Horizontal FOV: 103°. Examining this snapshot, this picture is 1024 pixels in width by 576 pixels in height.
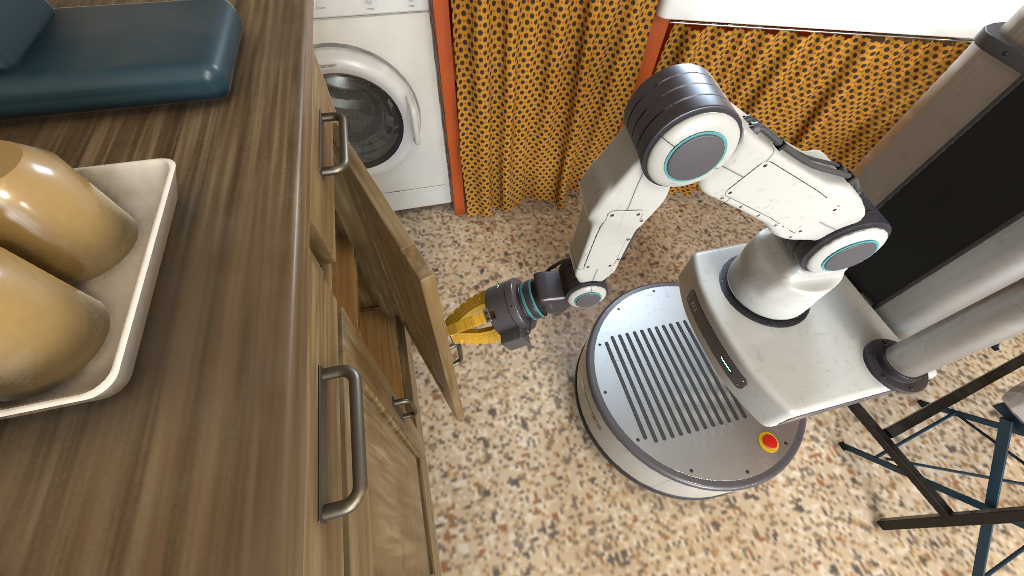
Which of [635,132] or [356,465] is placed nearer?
[356,465]

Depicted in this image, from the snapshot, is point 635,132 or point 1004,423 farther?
point 1004,423

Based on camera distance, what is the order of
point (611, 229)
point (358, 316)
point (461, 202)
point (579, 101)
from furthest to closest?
point (461, 202)
point (579, 101)
point (358, 316)
point (611, 229)

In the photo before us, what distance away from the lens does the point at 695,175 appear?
1.283 feet

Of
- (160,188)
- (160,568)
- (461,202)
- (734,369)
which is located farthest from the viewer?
(461,202)

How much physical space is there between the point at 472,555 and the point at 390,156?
1.218m

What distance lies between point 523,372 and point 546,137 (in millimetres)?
808

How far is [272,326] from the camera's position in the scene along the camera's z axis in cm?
25.9

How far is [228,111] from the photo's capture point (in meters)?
0.376

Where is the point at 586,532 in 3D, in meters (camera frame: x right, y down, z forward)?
(0.196, 0.645, 1.073)

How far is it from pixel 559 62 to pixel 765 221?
3.064 feet

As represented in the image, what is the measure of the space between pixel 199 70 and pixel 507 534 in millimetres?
1124

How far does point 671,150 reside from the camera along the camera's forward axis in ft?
1.197

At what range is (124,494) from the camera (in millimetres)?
205

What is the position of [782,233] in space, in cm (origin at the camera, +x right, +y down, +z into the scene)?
(33.8, -6.8, 50.8)

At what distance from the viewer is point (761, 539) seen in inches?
42.54

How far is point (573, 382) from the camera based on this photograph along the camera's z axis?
1.296 metres

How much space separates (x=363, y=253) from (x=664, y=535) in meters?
1.050

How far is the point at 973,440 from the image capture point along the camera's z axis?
1.247 m

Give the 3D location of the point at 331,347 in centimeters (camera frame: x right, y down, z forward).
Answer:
(-16.3, 5.4, 36.7)

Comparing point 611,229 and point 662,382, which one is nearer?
point 611,229

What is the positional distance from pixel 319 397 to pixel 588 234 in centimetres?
33.3

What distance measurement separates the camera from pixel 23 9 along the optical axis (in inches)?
14.01
